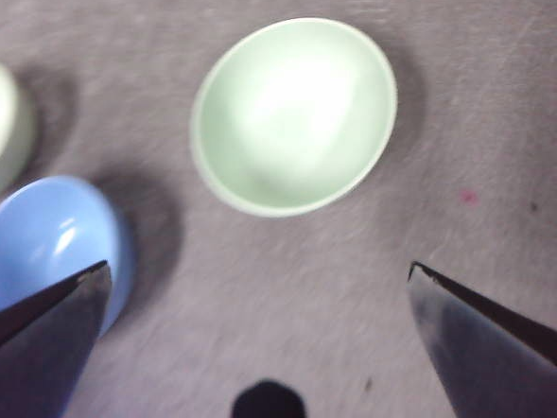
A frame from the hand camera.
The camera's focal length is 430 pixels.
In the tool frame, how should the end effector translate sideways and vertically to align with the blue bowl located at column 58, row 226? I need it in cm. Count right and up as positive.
-17.5, -9.1

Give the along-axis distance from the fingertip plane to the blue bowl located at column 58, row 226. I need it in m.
0.217

